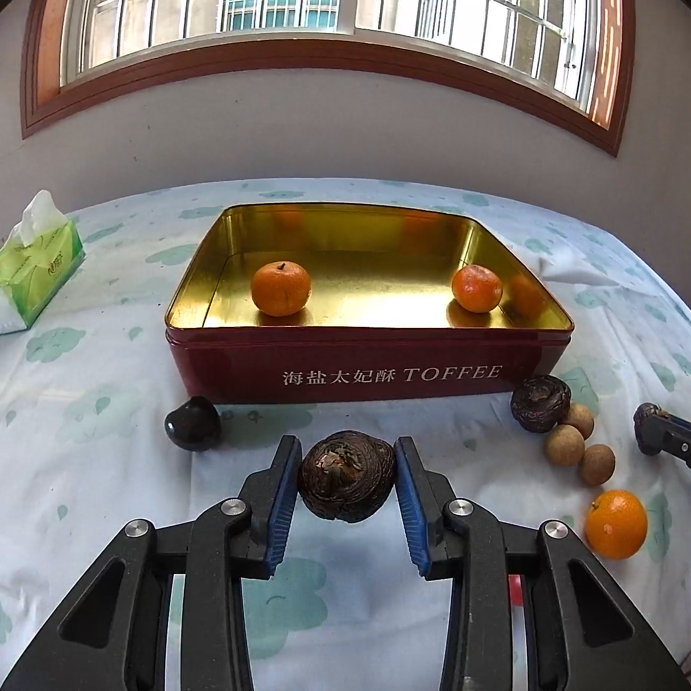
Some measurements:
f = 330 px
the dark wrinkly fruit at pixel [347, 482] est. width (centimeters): 3.2
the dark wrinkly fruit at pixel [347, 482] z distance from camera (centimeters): 10.2
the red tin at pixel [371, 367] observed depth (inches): 6.3
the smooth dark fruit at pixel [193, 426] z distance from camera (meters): 0.137
